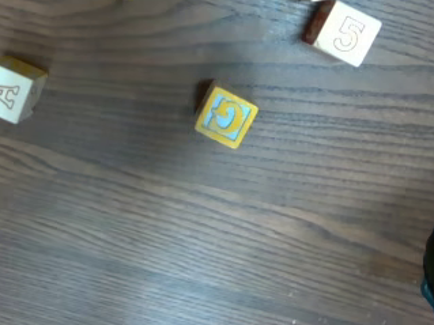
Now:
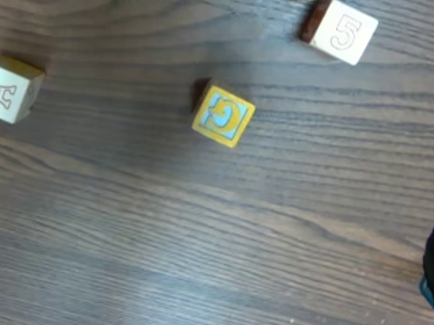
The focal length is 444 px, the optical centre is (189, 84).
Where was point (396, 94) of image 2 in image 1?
[399, 96]
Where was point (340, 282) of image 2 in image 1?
[342, 283]
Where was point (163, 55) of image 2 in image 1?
[166, 55]
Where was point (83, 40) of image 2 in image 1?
[86, 40]
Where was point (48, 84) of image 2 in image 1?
[51, 85]
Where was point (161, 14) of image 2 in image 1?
[164, 15]
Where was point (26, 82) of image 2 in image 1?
[29, 82]
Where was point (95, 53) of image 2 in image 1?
[98, 54]
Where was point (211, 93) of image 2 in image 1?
[214, 94]
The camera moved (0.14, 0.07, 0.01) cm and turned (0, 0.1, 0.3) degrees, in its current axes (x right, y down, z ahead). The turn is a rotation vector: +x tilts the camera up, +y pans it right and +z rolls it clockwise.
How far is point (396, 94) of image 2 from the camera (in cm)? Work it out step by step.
In image 1: (399, 96)
Lens distortion: small
With the camera's turn undone = (399, 96) rotated by (0, -0.1, -0.3) degrees = (398, 95)
Disparity in x = 398 - 396 = 2 px, too small to triangulate
Depth ≈ 29.1 cm
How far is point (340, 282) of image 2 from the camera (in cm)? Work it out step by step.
In image 1: (342, 283)
Lens distortion: small
With the camera's turn undone = (342, 283) rotated by (0, -0.1, -0.3) degrees = (342, 282)
Disparity in x = 342 - 340 = 2 px, too small to triangulate
Depth ≈ 31.6 cm
